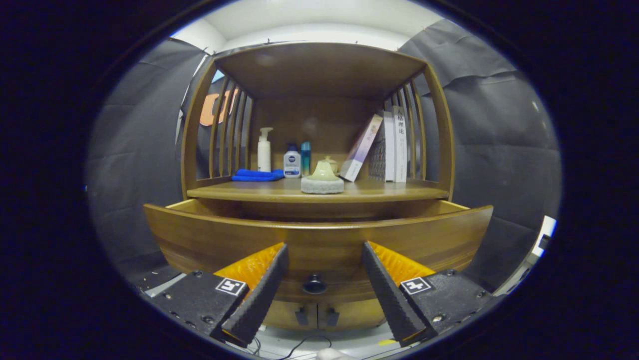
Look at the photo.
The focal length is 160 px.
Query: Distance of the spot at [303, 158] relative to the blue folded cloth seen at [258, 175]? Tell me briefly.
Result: Best guess: 182 millimetres.
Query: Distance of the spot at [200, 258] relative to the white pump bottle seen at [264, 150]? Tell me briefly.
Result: Best guess: 434 millimetres.
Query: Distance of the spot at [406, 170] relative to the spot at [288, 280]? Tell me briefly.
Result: Best guess: 436 millimetres.
